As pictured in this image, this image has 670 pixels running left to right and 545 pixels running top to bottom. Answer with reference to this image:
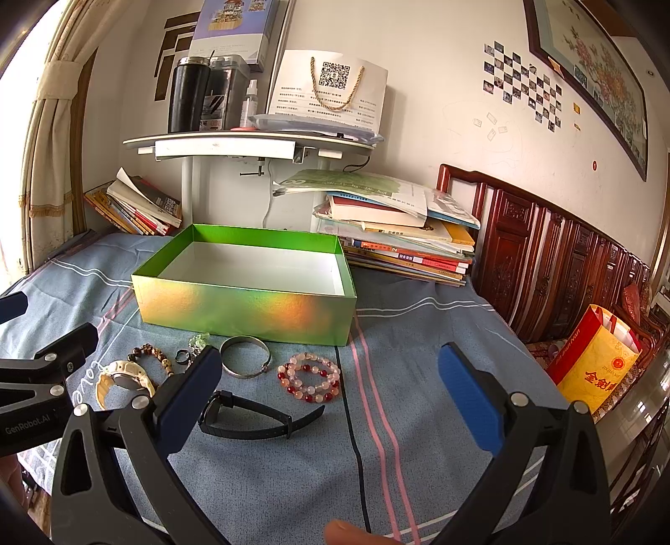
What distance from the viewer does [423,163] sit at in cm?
63.9

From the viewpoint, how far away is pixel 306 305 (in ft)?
0.904

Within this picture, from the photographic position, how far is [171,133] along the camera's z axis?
0.328 m

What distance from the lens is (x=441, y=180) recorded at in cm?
64.4

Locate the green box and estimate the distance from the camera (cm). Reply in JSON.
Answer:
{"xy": [247, 310], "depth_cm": 27.3}

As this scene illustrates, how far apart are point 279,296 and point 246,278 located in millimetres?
172

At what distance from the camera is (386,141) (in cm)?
61.0

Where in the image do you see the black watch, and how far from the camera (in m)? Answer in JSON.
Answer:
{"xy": [256, 415], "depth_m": 0.205}

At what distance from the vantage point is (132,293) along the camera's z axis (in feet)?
1.058

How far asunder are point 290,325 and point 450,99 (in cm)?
72.4

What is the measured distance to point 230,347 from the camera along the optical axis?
277 millimetres

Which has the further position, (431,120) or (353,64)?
(431,120)

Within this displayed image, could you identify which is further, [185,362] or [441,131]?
[441,131]

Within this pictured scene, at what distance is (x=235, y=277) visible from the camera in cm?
41.0

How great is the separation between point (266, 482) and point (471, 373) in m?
0.173

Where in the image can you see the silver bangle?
(245,356)

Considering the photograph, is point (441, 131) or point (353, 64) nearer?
point (353, 64)

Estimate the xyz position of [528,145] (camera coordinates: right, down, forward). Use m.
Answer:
(0.669, -0.431, 0.605)

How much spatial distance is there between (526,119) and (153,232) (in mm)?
1164

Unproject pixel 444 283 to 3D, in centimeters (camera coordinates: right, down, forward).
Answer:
(23.1, 2.2, 49.4)
